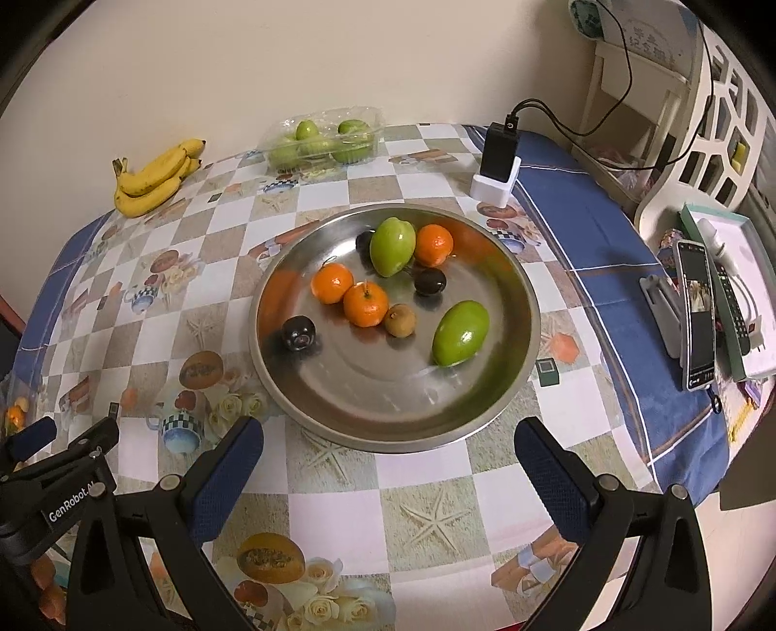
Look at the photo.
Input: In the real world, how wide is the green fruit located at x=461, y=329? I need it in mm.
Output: 35 mm
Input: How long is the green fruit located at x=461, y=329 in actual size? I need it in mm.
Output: 56 mm
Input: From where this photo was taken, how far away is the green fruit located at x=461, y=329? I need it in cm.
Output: 21.3 cm
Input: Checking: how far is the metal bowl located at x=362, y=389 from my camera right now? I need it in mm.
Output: 229 mm
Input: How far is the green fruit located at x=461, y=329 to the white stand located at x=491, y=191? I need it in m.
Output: 0.219 m
